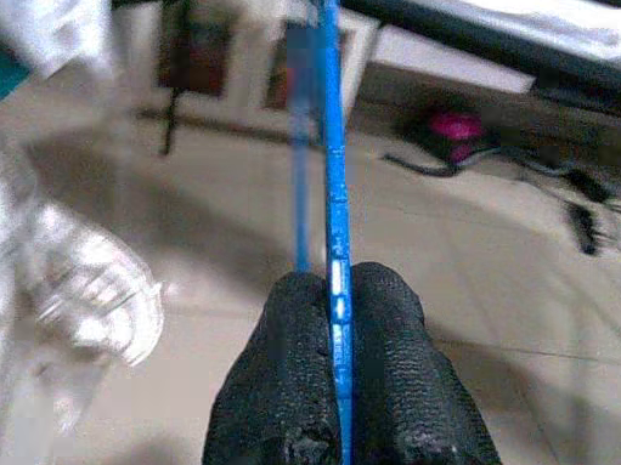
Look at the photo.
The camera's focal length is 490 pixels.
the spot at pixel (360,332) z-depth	0.076 meters
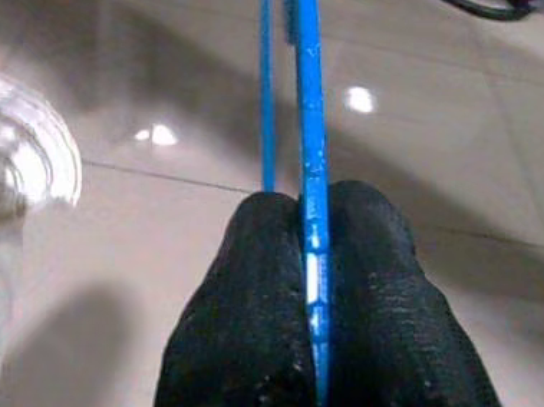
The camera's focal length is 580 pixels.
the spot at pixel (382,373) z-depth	0.062 meters
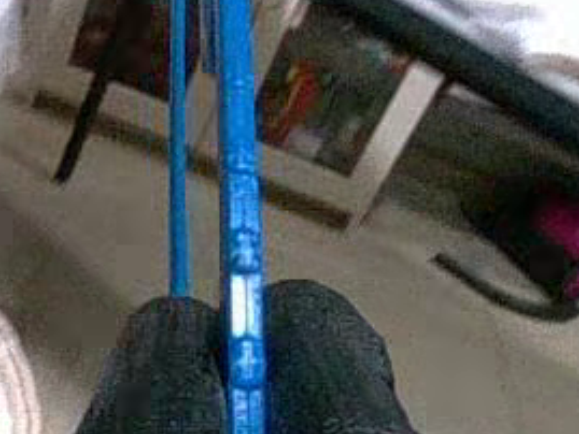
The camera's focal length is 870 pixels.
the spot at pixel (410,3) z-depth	0.511 meters
